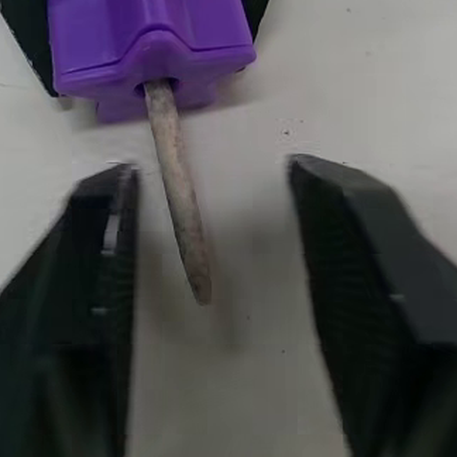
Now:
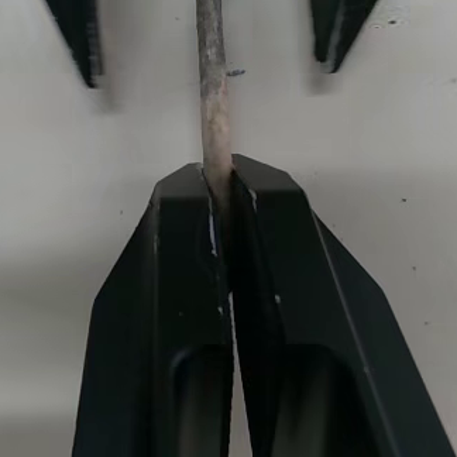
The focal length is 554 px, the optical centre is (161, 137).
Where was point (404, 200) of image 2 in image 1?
out of view
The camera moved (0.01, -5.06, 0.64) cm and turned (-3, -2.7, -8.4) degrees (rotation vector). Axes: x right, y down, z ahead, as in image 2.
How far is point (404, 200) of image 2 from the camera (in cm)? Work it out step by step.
Match in image 1: out of view, so can't triangulate
Depth by eye ≈ 10.4 cm
